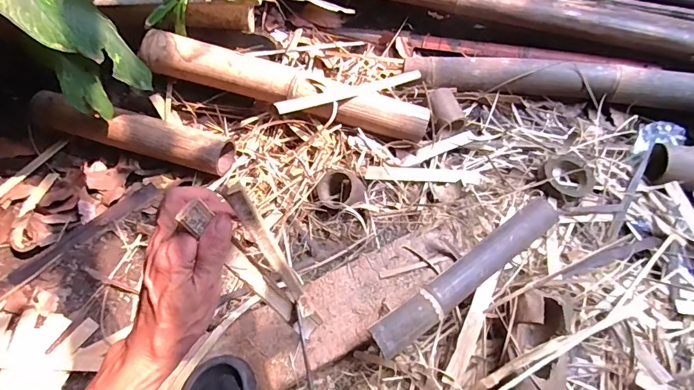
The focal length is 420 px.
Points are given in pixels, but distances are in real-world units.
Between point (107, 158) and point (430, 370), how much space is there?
76.4 cm

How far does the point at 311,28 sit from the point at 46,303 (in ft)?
2.608

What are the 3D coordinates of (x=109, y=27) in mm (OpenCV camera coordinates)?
(-404, -285, 710)

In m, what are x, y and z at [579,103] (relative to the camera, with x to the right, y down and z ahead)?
(0.494, -0.195, 0.889)

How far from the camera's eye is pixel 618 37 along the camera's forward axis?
0.856 meters

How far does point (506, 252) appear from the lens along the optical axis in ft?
2.223

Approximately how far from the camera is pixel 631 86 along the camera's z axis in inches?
33.07

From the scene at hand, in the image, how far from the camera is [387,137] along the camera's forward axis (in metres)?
0.825

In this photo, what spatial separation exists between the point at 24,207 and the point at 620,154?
114.9 centimetres

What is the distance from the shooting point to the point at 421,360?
613 mm

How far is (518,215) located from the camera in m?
0.713

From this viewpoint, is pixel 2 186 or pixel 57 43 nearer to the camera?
pixel 57 43

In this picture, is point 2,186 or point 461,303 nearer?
point 461,303

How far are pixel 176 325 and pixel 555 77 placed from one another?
851mm

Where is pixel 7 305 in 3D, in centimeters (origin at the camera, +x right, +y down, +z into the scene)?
(-56.8, 18.6, 69.8)

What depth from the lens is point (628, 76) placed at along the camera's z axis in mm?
841

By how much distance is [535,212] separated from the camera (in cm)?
71.7

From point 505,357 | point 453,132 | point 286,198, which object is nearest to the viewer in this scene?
point 505,357

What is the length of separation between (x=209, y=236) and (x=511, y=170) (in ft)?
2.138

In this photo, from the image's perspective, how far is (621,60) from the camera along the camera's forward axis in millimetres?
877

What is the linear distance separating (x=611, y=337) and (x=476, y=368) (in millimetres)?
212

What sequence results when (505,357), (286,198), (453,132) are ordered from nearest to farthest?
1. (505,357)
2. (286,198)
3. (453,132)

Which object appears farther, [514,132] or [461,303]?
[514,132]
